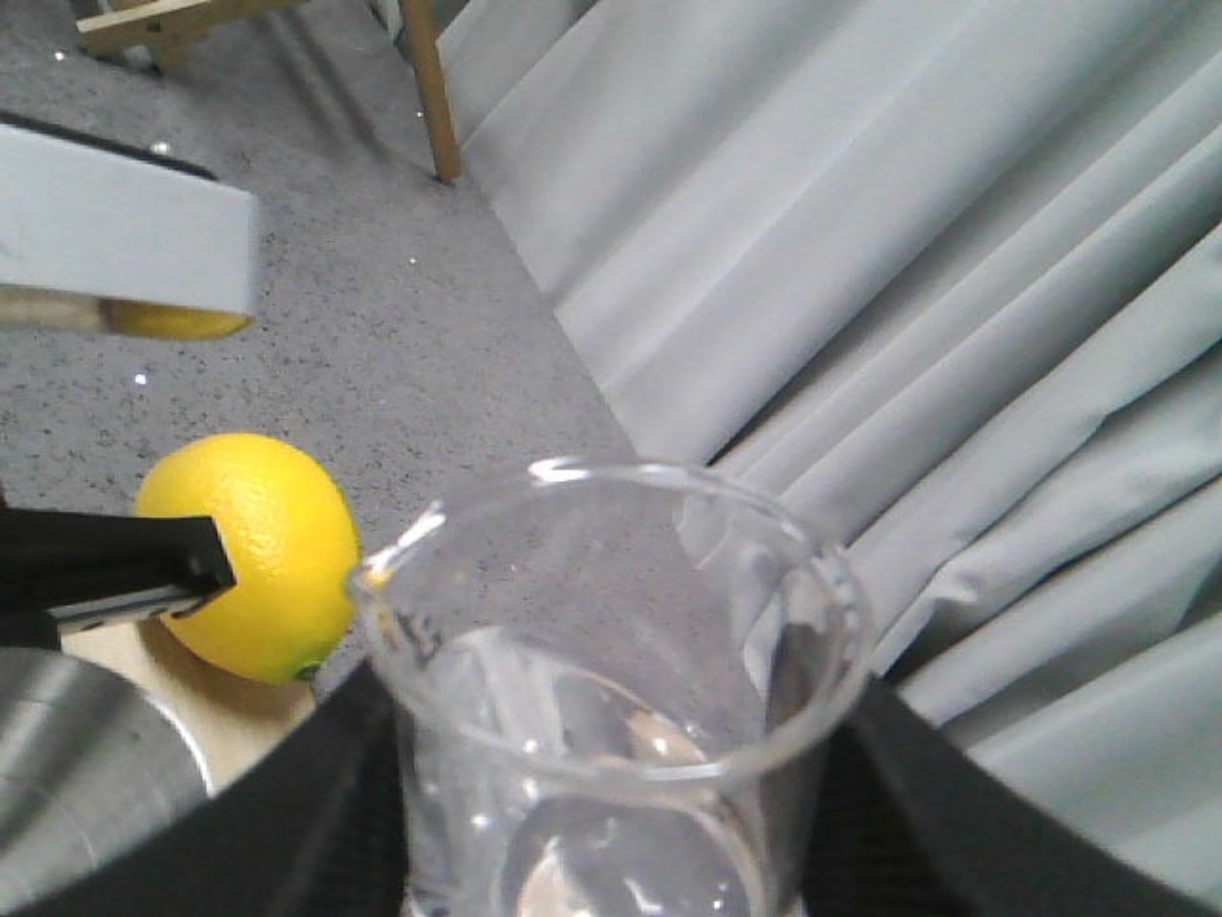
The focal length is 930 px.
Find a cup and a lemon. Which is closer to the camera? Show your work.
Cup: pixel (621, 650), depth ≈ 12.4 cm
Lemon: pixel (277, 507), depth ≈ 29.3 cm
Compare the depths: 12.4 < 29.3
Answer: cup
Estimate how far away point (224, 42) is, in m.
0.653
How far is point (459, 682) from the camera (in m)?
0.116
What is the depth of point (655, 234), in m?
0.713
